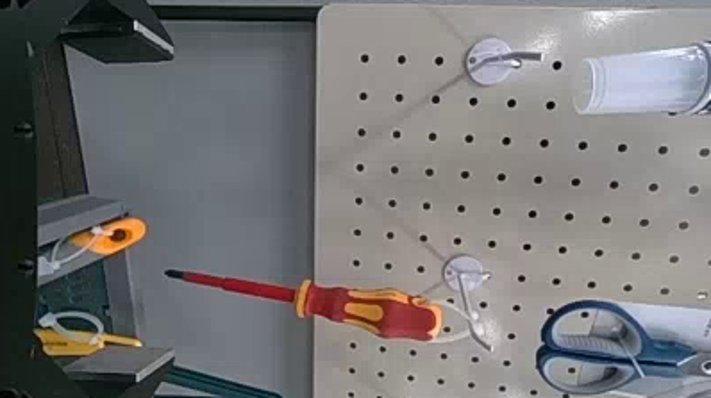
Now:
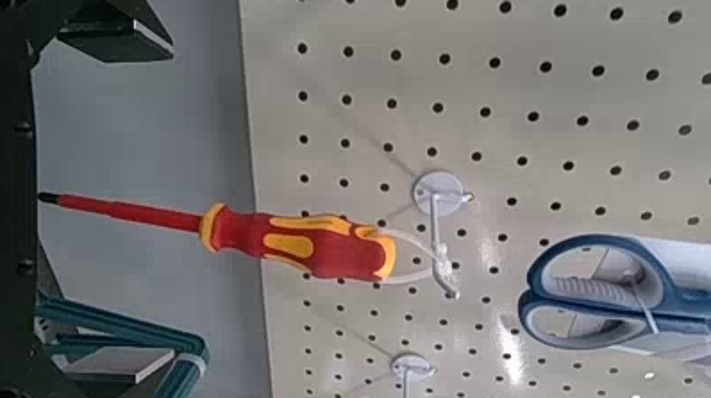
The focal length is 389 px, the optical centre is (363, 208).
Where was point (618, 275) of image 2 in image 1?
[608, 331]
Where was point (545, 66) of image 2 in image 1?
[538, 179]
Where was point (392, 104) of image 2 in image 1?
[426, 206]
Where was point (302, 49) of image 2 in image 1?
[360, 167]
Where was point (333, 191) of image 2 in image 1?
[379, 273]
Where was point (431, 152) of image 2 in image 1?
[457, 241]
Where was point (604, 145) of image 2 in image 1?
[588, 235]
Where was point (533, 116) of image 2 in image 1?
[532, 214]
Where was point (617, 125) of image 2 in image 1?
[594, 220]
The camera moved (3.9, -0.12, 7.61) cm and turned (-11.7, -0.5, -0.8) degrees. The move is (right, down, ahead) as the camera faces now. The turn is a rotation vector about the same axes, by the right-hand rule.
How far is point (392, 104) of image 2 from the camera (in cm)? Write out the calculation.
In image 1: (426, 206)
Lens distortion: small
Corrected for the turn = (426, 206) rotated by (11.7, 0.5, 0.8) degrees = (432, 126)
Parallax in x = 432 - 392 = 40 px
Pixels from centre = 432 - 363 = 69 px
Depth = (focal length * move right - pixels from centre * move ahead) / parallax = (389 * 3.9 - 69 * 7.61) / 40 = (1517.1 - 525.09) / 40 = 992.01 / 40 = 24.8 cm
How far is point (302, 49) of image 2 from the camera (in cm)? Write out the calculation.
In image 1: (360, 167)
Lens distortion: small
Corrected for the turn = (360, 167) rotated by (11.7, 0.5, 0.8) degrees = (365, 84)
Parallax in x = 365 - 302 = 63 px
Pixels from centre = 365 - 363 = 2 px
Depth = (focal length * move right - pixels from centre * move ahead) / parallax = (389 * 3.9 - 2 * 7.61) / 63 = (1517.1 - 15.22) / 63 = 1501.88 / 63 = 23.8 cm
